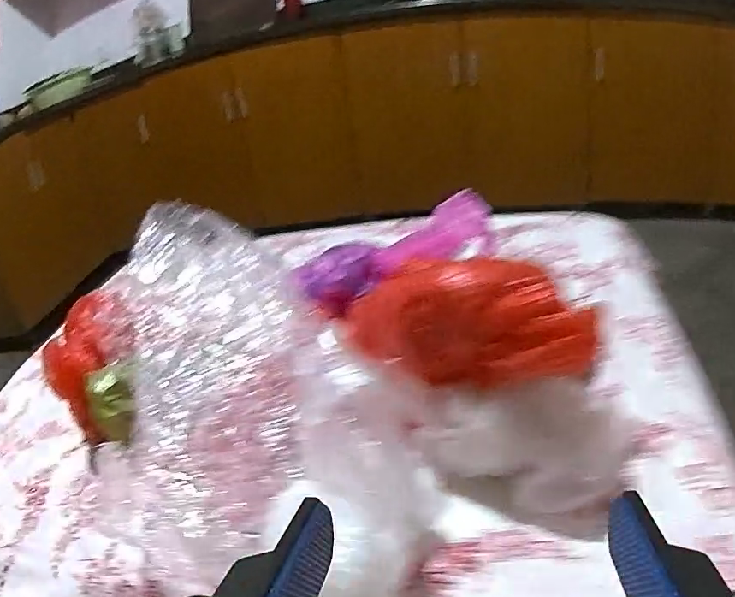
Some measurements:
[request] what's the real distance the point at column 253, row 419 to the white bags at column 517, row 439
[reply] 4.4 inches
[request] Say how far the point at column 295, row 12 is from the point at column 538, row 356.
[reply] 84.9 inches
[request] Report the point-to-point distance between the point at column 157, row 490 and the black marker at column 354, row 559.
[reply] I can't find the black marker in this picture.
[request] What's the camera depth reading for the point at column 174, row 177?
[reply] 72.6 inches
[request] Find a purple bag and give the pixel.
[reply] column 346, row 268
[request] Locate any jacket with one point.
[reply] I don't see any jacket in this image.
